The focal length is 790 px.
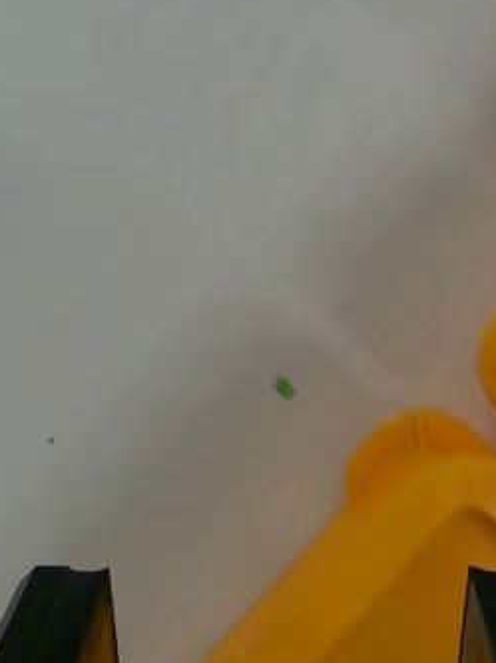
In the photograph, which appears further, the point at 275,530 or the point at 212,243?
the point at 275,530

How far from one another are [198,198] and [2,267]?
6.9cm

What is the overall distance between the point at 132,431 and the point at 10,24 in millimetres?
142

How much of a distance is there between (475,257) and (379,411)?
0.205 feet

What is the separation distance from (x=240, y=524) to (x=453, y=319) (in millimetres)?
103

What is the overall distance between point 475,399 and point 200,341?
0.098 m

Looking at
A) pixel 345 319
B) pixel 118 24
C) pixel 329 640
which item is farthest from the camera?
pixel 345 319

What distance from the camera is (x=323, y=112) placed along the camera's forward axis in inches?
9.96

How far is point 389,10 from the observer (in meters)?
0.249

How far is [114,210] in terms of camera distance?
262mm

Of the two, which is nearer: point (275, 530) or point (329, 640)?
point (329, 640)

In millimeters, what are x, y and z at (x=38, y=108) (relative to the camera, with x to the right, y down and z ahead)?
(-69, -73, 255)

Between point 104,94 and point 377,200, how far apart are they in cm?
9.8

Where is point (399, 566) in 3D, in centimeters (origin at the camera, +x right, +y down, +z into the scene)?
(4.0, 6.1, 21.8)

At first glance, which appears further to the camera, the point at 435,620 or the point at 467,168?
the point at 435,620

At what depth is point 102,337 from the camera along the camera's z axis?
271 mm

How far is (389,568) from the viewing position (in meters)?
0.218

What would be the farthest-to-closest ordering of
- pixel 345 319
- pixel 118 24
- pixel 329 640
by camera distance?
pixel 345 319
pixel 118 24
pixel 329 640

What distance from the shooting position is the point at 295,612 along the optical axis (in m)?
0.221

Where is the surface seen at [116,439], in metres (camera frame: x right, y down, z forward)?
(-0.044, 0.035, 0.279)

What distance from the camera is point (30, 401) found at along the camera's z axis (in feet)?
0.904

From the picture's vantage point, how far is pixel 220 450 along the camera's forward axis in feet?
0.919

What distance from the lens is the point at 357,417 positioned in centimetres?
27.8
